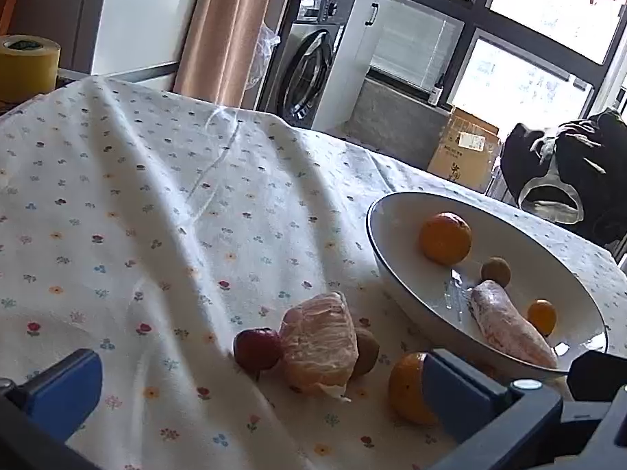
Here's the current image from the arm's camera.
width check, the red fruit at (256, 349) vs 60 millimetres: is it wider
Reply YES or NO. NO
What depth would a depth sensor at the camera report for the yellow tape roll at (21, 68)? around 422 millimetres
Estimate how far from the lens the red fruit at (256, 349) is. around 239 millimetres
